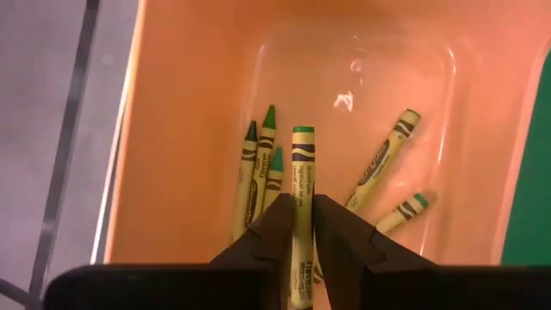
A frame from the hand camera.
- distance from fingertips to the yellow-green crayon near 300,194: 0.6 centimeters
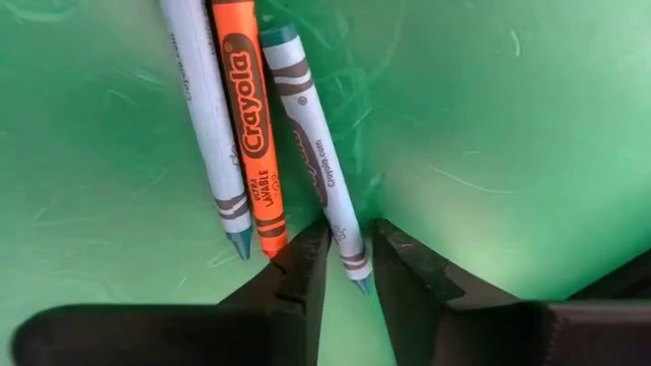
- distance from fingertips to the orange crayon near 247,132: 5.0 centimeters
